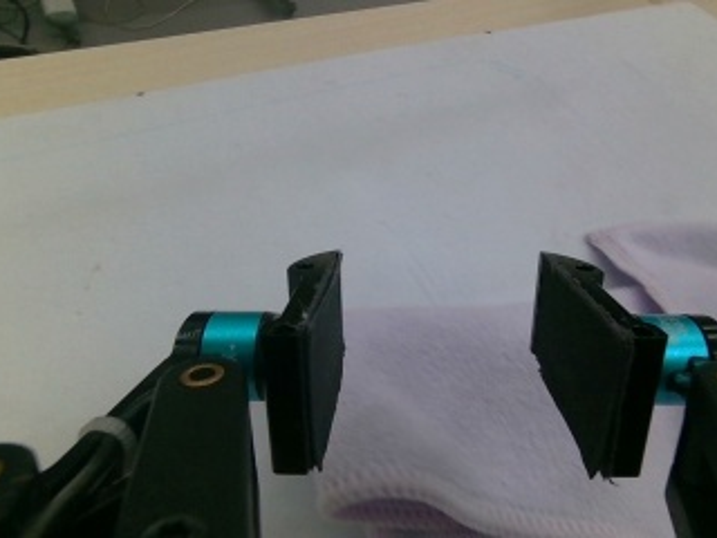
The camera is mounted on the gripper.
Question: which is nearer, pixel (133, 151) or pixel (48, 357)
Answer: pixel (48, 357)

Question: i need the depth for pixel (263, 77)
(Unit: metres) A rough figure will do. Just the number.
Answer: 0.25

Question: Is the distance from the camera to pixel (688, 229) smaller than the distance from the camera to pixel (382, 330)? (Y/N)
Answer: N.

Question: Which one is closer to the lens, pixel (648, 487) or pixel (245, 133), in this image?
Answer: pixel (648, 487)

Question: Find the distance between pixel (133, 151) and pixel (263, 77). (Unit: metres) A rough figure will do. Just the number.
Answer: 0.08

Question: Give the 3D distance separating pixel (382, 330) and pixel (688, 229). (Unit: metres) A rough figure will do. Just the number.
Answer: 0.15

